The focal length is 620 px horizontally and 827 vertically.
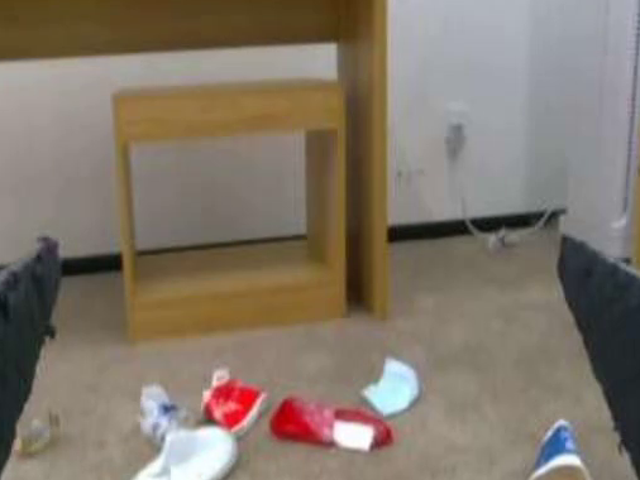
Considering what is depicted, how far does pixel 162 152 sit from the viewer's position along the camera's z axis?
2.036 metres

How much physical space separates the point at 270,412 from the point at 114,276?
0.979m

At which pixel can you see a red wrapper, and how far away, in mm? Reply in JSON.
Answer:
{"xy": [328, 422], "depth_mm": 1101}

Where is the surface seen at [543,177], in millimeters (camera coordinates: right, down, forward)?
(848, -178, 2408)

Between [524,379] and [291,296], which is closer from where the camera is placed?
[524,379]

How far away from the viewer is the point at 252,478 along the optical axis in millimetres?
1013

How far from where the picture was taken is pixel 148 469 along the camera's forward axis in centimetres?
98.1

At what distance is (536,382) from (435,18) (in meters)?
1.227

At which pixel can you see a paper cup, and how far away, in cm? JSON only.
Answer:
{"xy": [562, 466], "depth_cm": 95.4}

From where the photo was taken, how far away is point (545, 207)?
242.9 cm

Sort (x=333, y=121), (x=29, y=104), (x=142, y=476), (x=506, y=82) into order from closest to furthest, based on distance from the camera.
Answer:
1. (x=142, y=476)
2. (x=333, y=121)
3. (x=29, y=104)
4. (x=506, y=82)

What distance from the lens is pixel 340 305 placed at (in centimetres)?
162.8

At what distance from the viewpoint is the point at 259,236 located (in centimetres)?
214.6

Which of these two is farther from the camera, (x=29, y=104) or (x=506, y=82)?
(x=506, y=82)

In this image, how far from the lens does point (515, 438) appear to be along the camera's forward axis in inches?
44.15

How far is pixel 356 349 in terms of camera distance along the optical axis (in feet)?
4.806

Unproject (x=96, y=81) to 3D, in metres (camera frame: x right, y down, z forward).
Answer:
(-0.749, -0.398, 1.968)

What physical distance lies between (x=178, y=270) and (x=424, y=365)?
2.359 feet

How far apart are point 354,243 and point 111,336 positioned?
0.691 meters
